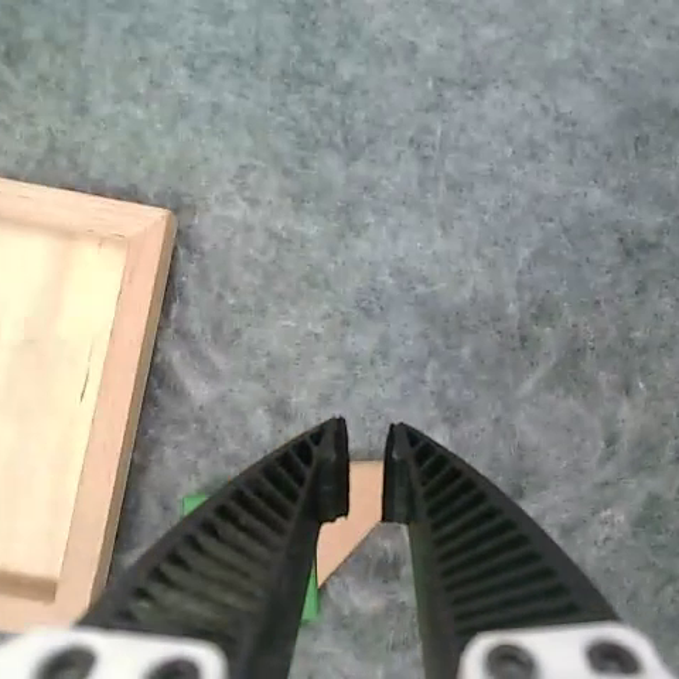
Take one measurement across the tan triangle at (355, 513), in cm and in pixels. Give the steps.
Actual size ≈ 3.8 cm
Endpoints: (325, 582), (378, 462)
Size in the image = √((378 − 325)² + (582 − 462)²) = 131 px
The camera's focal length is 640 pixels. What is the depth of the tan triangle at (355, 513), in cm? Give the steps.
Distance from the camera = focal length × actual size ÷ size in the image = 640 × 3.8 ÷ 131 = 18.6 cm
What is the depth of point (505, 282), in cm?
19.7
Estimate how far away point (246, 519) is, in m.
0.10
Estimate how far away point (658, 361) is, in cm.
19.9
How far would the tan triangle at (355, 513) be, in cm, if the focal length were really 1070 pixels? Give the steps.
Distance from the camera = focal length × actual size ÷ size in the image = 1070 × 3.8 ÷ 131 = 31.0 cm
